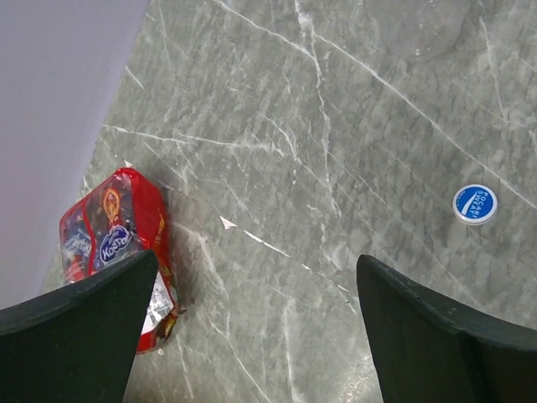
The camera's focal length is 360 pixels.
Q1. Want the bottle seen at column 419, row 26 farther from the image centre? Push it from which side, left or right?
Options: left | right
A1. left

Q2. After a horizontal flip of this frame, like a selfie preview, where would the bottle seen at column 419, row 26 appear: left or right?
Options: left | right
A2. left

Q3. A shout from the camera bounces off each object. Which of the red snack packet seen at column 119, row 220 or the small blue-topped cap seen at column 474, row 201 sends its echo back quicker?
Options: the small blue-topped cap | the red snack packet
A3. the small blue-topped cap

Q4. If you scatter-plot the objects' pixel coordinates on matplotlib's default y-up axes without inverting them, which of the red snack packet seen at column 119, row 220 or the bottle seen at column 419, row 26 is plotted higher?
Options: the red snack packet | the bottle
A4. the red snack packet

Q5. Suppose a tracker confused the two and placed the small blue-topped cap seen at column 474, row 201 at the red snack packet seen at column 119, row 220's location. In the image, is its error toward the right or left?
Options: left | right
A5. left

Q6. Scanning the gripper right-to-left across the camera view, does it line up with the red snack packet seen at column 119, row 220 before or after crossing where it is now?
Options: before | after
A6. after

